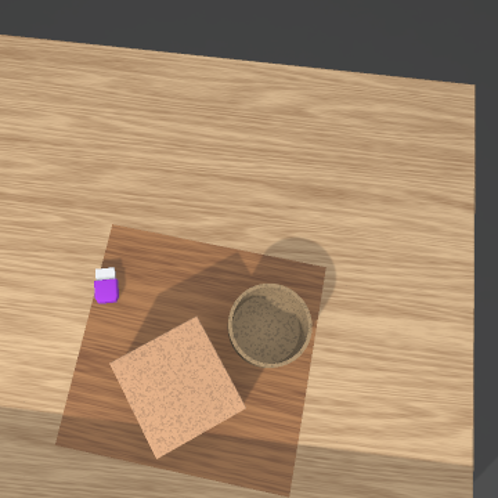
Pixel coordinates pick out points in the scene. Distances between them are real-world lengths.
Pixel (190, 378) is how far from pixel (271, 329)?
13 cm
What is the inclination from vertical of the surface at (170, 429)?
90°
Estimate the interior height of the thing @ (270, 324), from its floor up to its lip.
5 cm
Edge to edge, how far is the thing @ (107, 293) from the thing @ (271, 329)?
14 cm
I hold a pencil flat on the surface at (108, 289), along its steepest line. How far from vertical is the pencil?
88°
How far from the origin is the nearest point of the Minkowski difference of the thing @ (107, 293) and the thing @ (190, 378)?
7 cm
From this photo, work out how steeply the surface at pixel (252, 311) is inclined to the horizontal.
0°
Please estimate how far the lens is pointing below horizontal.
75°
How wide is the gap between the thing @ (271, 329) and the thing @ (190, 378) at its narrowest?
2 cm
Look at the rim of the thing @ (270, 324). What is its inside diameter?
9 cm
